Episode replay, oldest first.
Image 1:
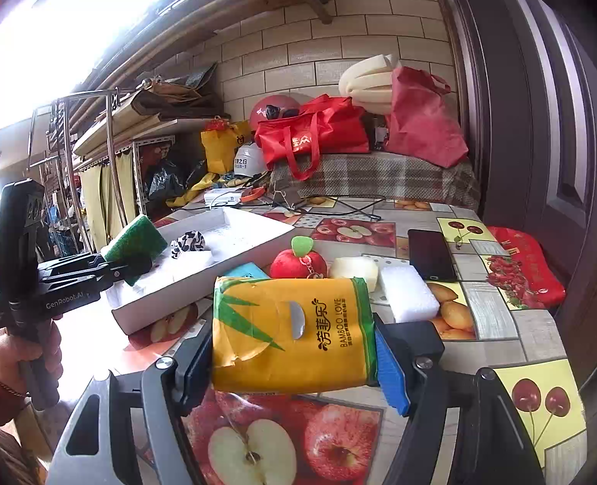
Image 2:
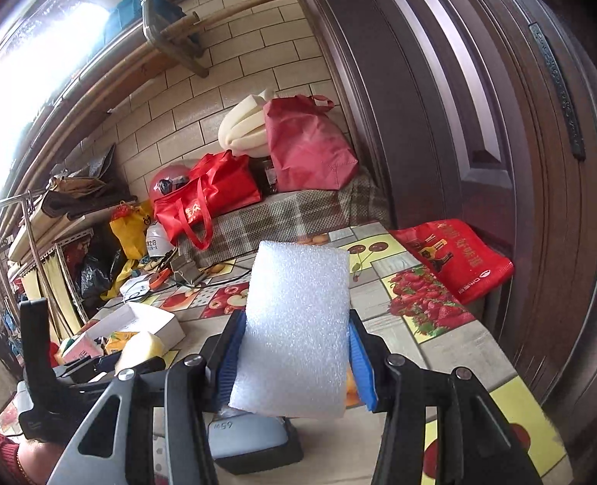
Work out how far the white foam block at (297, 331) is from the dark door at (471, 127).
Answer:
23.4 inches
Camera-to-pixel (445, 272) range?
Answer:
19.3 inches
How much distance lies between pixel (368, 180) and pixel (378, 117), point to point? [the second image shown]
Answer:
7.9 inches
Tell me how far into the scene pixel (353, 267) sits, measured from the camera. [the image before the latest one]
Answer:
11.6 inches
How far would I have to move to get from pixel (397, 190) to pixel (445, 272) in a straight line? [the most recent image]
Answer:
11.2 inches
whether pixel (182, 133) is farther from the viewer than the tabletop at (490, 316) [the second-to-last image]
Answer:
yes
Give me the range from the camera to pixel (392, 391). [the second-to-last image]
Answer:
2.6 inches
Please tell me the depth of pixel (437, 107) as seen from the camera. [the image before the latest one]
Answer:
22.0 inches
